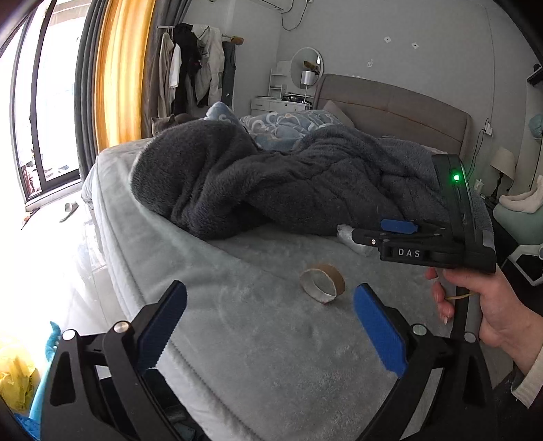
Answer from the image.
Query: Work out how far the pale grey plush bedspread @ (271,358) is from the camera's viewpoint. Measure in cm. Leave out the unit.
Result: 17.4
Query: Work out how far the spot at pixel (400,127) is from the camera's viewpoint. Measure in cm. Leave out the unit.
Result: 142.4
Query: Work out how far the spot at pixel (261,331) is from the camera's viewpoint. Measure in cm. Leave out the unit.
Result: 20.0
